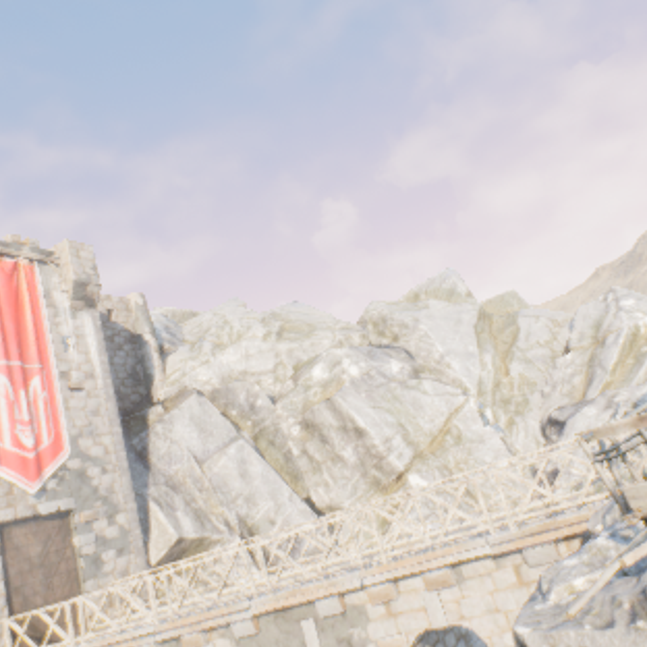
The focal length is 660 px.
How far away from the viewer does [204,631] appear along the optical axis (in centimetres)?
1712

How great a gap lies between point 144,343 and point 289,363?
7949mm

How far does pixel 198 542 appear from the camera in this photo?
28364 mm

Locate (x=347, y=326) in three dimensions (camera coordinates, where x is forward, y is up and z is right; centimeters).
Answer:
(4124, -4, 149)

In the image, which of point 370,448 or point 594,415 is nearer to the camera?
point 594,415

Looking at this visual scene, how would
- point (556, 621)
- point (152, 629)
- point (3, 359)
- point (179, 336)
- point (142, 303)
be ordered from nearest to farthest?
point (556, 621)
point (152, 629)
point (3, 359)
point (142, 303)
point (179, 336)

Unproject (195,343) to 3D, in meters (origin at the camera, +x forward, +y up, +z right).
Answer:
(37.56, -0.96, -7.13)

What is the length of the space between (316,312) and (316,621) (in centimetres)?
2880

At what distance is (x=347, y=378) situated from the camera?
118ft

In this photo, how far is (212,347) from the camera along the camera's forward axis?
36.5 meters

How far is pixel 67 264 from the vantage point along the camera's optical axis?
91.0 feet

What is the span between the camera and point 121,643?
1802cm

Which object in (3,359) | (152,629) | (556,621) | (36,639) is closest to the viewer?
(556,621)

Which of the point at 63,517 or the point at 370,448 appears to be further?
the point at 370,448

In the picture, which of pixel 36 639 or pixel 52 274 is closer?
pixel 36 639

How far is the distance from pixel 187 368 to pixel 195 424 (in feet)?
12.7

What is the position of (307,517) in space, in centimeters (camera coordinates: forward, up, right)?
(3126, -866, -69)

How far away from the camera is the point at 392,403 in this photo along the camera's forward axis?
34527mm

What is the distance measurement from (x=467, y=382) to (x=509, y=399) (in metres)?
2.34

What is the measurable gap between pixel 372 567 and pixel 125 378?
2133cm

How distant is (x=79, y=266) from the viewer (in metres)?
28.1

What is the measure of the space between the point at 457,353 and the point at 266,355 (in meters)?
10.4

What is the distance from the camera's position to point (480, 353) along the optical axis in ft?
120
